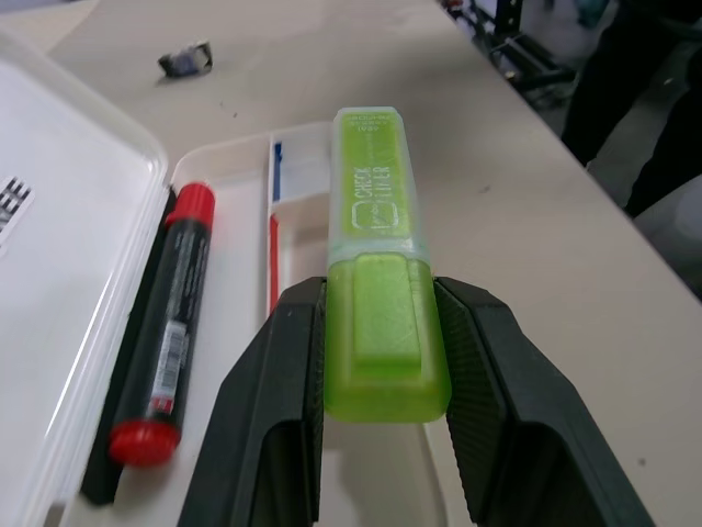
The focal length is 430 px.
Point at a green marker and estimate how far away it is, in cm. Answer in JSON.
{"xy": [386, 373], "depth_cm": 8.3}
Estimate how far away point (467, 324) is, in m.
0.077
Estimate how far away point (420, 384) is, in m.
0.082
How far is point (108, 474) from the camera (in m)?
0.110
